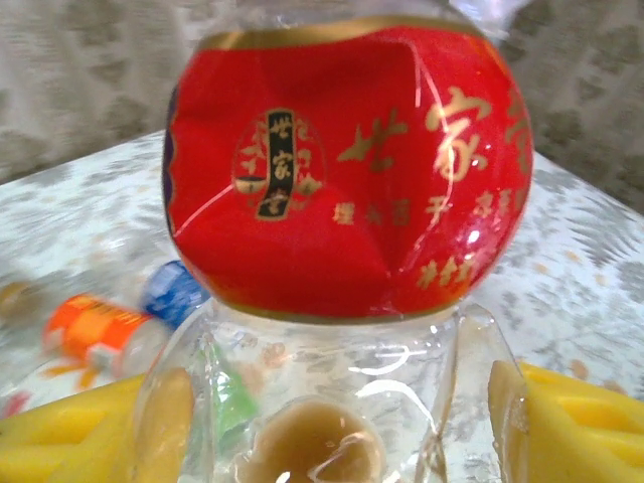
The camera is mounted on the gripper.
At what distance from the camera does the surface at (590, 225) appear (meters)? 0.566 meters
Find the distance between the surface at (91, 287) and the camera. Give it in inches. 16.4 inches
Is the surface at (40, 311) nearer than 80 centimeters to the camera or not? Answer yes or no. yes
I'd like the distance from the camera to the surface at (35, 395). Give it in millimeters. 283 millimeters
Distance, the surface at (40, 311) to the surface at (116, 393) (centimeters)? 36.9 centimeters
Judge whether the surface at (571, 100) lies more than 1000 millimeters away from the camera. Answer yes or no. no
